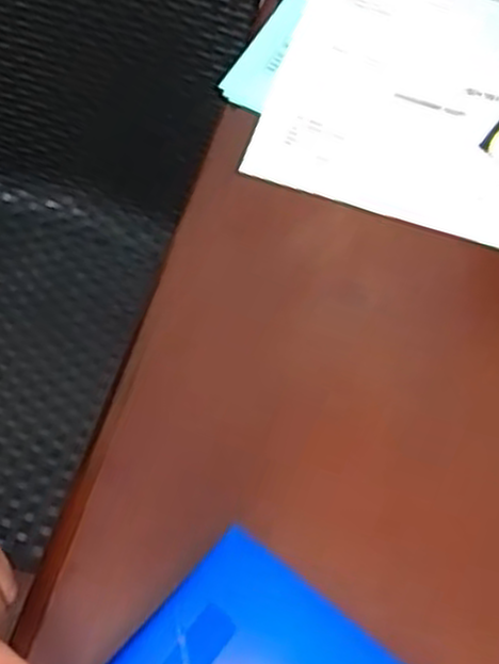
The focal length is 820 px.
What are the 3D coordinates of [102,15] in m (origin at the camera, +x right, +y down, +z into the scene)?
(-0.146, -0.313, 0.807)

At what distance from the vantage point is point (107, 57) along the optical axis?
0.838 m

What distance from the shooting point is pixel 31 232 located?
3.157ft

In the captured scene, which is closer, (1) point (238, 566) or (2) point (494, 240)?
(1) point (238, 566)

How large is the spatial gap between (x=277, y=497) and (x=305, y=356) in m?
0.091

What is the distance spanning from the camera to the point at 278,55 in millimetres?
646

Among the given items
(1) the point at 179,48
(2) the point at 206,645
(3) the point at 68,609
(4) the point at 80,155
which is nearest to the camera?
(2) the point at 206,645

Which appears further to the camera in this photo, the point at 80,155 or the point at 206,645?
the point at 80,155

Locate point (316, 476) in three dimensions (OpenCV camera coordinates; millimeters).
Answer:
(39, 86, 493)

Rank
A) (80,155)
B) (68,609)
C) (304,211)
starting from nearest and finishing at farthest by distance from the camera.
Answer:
(68,609) → (304,211) → (80,155)

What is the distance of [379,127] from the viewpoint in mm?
621

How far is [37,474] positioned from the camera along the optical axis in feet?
2.618

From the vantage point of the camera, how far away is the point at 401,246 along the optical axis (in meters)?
0.578

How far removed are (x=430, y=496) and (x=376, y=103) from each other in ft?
0.972

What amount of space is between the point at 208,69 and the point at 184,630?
585 mm

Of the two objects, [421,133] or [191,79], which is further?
[191,79]

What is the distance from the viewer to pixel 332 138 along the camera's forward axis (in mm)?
612

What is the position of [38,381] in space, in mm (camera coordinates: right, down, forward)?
(-226, 53, 863)

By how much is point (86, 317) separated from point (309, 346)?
44.5 centimetres

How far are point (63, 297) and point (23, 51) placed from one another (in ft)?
0.879

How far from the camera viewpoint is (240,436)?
50.0 centimetres

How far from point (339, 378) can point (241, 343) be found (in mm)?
64

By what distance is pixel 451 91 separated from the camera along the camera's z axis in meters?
0.631
